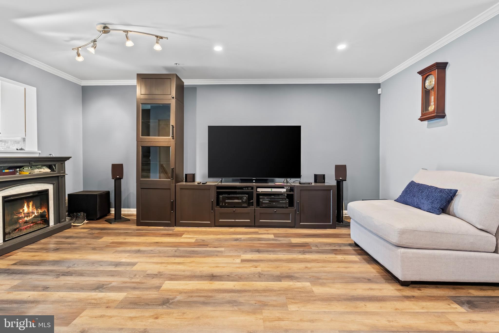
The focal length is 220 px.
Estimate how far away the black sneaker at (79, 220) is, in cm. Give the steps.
Edges: (70, 215), (86, 215)
True size across the view ≈ 24.9 cm
Size in the image = 86 − 70 = 16 px
Depth = focal length × true size / size in the image = 220 × 24.9 / 16 = 342.4 cm
